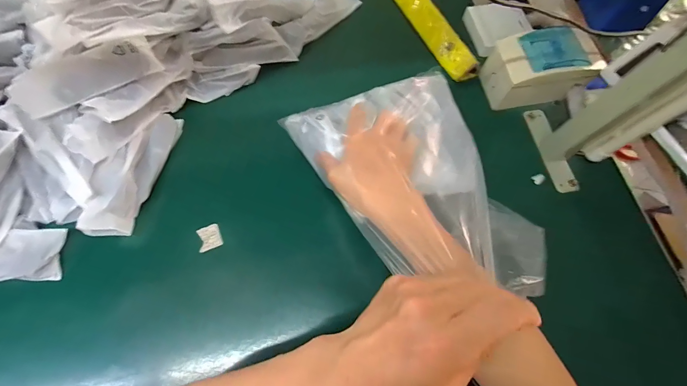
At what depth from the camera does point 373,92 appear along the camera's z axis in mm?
410

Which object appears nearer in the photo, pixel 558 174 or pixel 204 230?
pixel 204 230

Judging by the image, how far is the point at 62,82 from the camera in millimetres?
369

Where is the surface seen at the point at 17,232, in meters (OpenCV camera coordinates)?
(-0.374, 0.046, 0.363)

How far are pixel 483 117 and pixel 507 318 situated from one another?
0.41 meters

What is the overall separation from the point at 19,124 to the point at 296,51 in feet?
1.16

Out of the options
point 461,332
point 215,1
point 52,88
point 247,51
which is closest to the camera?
point 461,332

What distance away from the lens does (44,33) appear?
372 mm

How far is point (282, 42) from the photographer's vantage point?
47.5 centimetres

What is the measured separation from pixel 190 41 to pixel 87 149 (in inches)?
7.44

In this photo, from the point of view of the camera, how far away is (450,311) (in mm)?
164

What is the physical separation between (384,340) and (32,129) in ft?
1.49

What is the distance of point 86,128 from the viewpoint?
35.7 centimetres

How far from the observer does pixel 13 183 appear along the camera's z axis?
0.37 metres

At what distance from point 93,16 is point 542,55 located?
0.57m

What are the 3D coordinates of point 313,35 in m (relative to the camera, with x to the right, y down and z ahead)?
(-0.047, -0.248, 0.499)

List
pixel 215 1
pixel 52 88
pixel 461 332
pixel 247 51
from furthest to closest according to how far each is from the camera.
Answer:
1. pixel 247 51
2. pixel 215 1
3. pixel 52 88
4. pixel 461 332

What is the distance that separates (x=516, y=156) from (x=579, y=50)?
156 mm

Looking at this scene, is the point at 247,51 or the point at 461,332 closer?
the point at 461,332

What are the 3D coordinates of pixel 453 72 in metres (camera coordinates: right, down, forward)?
(0.170, -0.187, 0.489)

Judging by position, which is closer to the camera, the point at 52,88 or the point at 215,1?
the point at 52,88

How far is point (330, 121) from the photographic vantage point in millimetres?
361

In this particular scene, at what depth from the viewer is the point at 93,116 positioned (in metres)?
0.37
